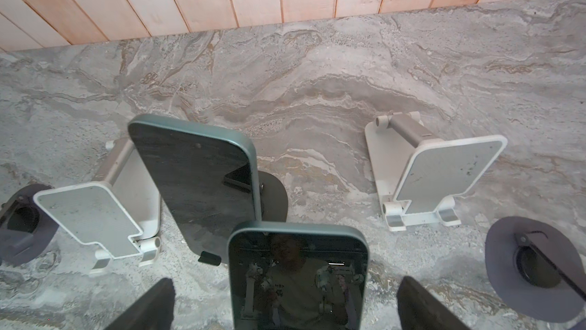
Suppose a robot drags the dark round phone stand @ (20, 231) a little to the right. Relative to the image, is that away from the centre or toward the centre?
toward the centre
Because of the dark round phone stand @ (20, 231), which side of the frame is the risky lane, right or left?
left
